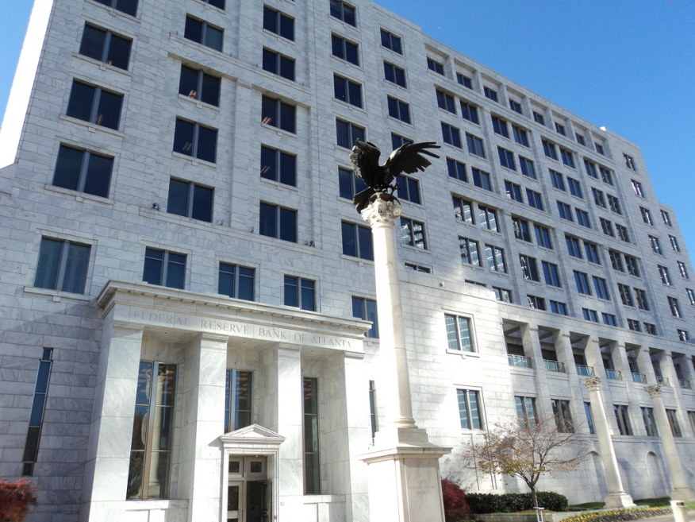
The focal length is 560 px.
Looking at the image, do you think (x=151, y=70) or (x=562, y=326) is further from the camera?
(x=562, y=326)

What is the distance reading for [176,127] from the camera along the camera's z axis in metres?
30.8

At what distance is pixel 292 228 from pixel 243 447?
13.7 metres

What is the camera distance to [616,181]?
65.2 meters

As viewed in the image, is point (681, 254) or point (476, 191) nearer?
point (476, 191)

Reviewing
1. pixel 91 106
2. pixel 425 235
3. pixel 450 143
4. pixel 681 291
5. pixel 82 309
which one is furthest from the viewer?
pixel 681 291

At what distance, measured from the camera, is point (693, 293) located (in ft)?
218

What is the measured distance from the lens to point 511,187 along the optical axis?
51.8 meters

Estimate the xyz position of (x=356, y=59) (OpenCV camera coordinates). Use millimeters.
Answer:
(699, -15439, 42844)

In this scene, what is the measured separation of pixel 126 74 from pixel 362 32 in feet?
69.0

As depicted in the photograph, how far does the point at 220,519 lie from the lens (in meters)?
21.8

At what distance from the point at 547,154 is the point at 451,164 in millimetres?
17140

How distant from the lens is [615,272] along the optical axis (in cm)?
5706

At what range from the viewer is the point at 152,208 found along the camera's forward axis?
27.7 meters

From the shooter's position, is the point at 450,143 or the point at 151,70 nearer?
the point at 151,70

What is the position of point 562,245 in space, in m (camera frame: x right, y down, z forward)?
(20.25, -1.42, 52.56)

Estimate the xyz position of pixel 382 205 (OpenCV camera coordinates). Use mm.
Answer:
(1179, -1898, 19109)

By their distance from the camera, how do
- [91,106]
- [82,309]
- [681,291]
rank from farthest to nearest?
[681,291] > [91,106] > [82,309]

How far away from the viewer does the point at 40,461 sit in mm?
20766

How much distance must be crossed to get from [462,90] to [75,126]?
3573cm

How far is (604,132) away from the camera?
221 feet

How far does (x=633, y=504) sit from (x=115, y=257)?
34.6 meters

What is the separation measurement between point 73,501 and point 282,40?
30.0 meters
